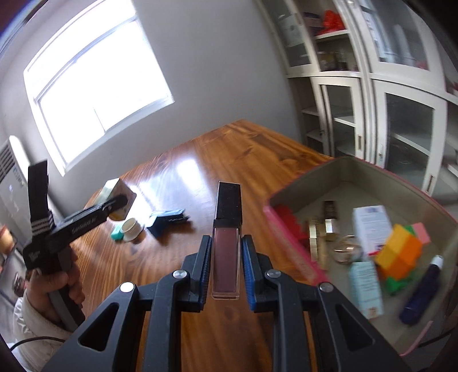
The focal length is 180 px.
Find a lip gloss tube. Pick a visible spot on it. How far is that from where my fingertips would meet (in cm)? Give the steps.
Where the fingertips would meet: at (226, 244), depth ≈ 12.9 cm
Lip gloss tube: at (228, 215), depth ≈ 12.3 cm
Ahead = object depth - fingertip depth = 12.3 - 12.9 = -0.6 cm
Right of the fingertips ≈ 0.1 cm
Down from the fingertips ≈ -2.3 cm
Straight-line distance = √(ahead² + right² + down²) = √((-0.6)² + 0.1² + (-2.3)²) = 2.4 cm
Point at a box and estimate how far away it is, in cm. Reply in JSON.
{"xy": [349, 181], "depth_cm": 26.0}
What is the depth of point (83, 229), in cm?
14.6
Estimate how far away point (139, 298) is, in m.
0.061
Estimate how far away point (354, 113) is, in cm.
83.8
